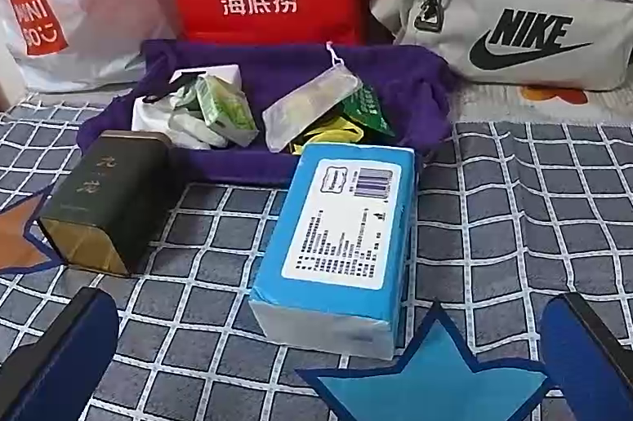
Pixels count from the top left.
Q: Would a 4.8 cm slot accommodate the blue box at column 331, row 277 widthwise?
A: No
B: Yes
A: A
Q: Not the pixel distance, the real one: how far is the purple fabric tray at column 412, row 82 from the grey Nike pouch at column 545, row 5?
A: 3.8 cm
B: 17.4 cm
C: 8.1 cm
D: 1.8 cm
A: B
Q: Please tell me the depth of the blue box at column 331, row 277 as seen from the camera.
A: 45.9 cm
B: 20.2 cm
C: 69.2 cm
D: 30.5 cm
A: D
Q: Guess how far the purple fabric tray at column 412, row 82 is from the lens.
A: 52.6 cm
B: 25.0 cm
C: 110.6 cm
D: 232.6 cm
A: A
